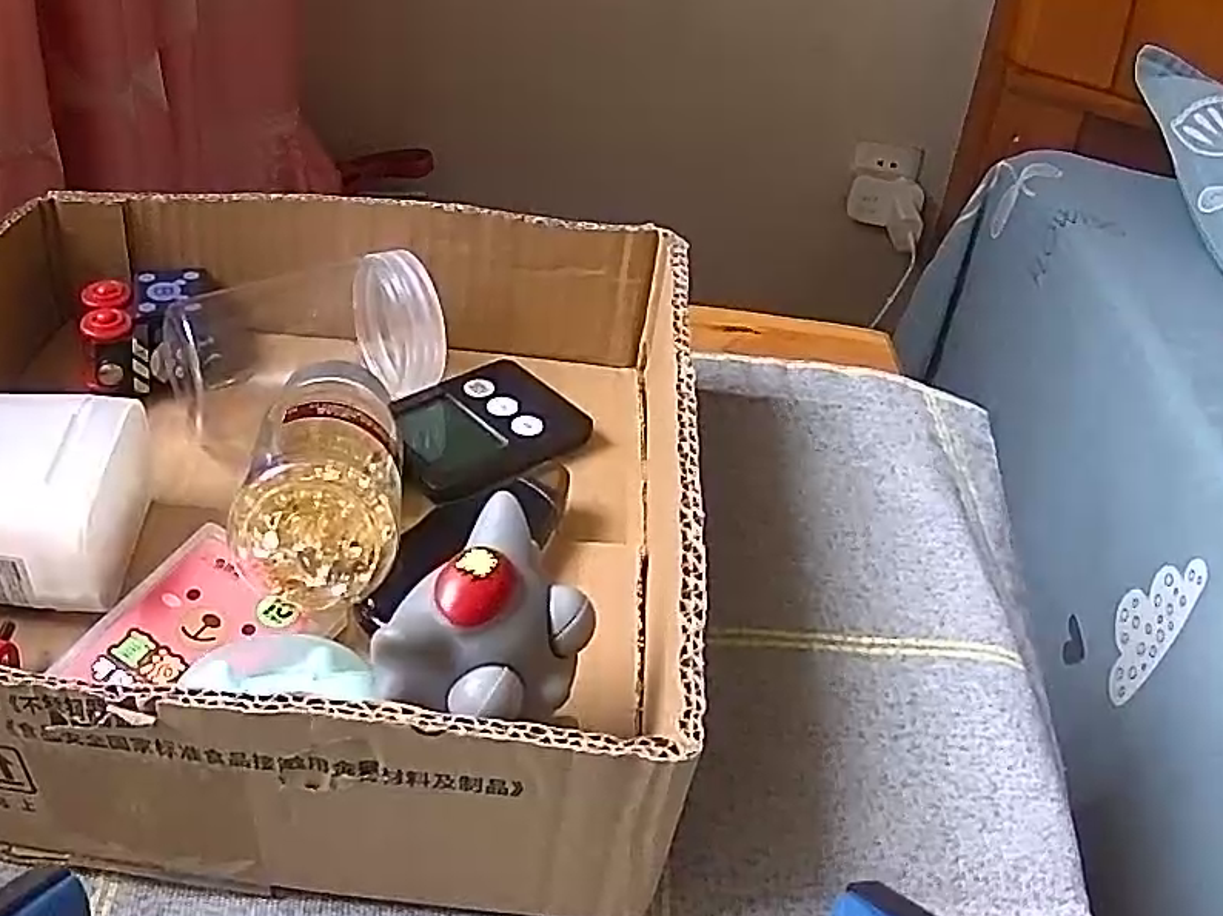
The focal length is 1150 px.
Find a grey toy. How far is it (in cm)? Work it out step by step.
Location: (489, 636)
Edge pixels: (425, 577), (566, 700)
Span in pixels = sqrt((566 - 425)**2 + (700 - 577)**2) = 187 px
Actual span ~ 4.5 cm
Depth = focal length * actual span / span in pixels = 1150 * 4.5 / 187 = 27.7 cm
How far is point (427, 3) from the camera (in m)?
1.137
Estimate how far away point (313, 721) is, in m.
0.239
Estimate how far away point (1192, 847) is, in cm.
62.8
